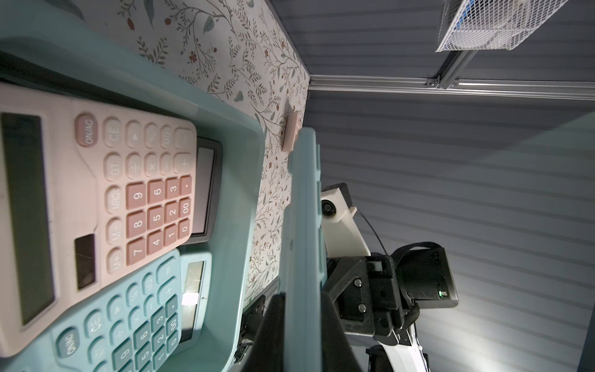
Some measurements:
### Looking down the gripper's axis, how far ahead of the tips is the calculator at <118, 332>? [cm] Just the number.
3

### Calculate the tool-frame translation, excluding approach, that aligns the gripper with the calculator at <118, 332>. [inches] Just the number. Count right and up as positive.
-5, -3

